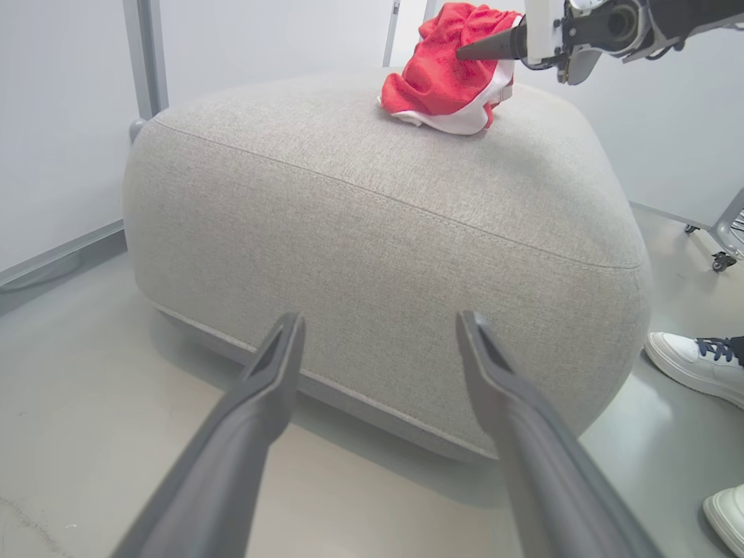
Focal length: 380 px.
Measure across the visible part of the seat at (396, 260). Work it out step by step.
Real size: about 51.6 cm
Edges: (124, 226), (651, 293)
Size in the image = sqrt((651 - 124)^2 + (293 - 226)^2) = 531 px
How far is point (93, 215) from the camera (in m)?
0.620
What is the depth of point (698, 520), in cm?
46.6
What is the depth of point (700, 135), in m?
1.076
